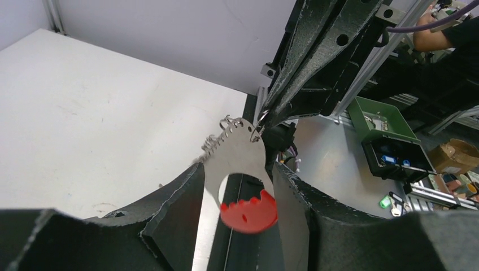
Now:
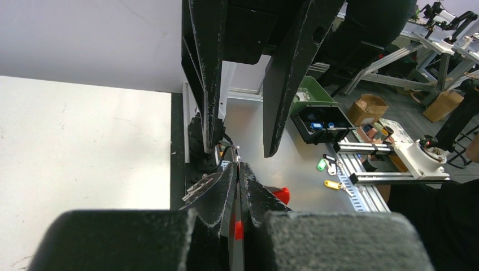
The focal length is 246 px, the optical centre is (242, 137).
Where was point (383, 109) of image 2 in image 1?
[475, 162]
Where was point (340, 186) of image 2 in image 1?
hidden
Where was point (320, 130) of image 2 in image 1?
[392, 165]
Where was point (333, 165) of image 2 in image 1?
[399, 206]
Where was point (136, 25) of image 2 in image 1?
[233, 26]
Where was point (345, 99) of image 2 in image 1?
[428, 139]
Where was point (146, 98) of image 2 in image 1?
[224, 94]
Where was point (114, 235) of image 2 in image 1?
on the gripper
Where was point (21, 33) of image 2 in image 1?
[141, 21]
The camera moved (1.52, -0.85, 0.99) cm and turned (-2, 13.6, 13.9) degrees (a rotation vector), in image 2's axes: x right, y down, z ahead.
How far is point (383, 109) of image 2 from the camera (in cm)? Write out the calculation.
In image 1: (475, 162)
Lens distortion: small
Without the rotation = (475, 162) rotated by (2, -13.6, -13.9) degrees = (382, 109)
Parallax in x = 382 - 383 = -1 px, too small to triangulate
Depth by eye ≈ 243.4 cm
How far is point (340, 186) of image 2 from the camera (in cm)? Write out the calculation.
In image 1: hidden, so can't triangulate
Depth by eye ≈ 72.5 cm
